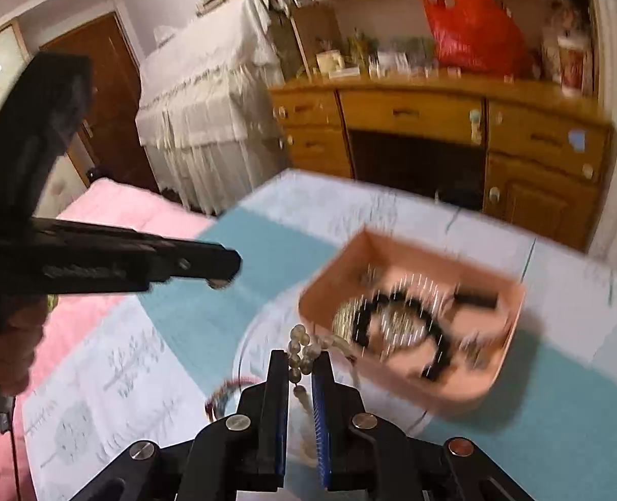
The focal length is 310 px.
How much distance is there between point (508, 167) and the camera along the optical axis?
2.817ft

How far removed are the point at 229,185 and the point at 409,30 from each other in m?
1.45

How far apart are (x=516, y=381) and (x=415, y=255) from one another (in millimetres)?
169

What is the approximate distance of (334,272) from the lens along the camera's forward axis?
0.32m

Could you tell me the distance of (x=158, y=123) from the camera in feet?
7.46

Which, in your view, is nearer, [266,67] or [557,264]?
[557,264]

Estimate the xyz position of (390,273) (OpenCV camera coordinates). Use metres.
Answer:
(0.094, 0.026, 0.352)

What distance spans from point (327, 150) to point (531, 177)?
90.2 cm

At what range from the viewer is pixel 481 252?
13.96 inches

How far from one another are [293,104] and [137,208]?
0.85m

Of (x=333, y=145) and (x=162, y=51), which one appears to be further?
(x=162, y=51)

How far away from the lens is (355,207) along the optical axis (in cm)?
49.3

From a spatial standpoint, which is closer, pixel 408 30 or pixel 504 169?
pixel 504 169

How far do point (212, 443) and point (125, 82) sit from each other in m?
4.31

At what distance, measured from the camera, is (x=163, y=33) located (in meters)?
2.11

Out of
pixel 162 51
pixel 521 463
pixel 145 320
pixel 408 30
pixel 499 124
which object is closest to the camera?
pixel 521 463

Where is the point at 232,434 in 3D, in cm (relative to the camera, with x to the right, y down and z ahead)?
(-2.0, 4.9, 7.2)

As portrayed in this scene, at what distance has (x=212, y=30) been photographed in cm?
154.6

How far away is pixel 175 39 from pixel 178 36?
62mm

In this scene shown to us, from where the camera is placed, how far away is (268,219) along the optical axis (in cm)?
52.4

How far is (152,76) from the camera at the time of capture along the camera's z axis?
2.26m

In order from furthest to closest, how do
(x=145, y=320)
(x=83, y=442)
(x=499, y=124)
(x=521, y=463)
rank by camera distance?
(x=499, y=124)
(x=145, y=320)
(x=83, y=442)
(x=521, y=463)

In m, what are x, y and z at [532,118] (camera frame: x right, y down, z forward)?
(0.673, -0.417, 0.706)
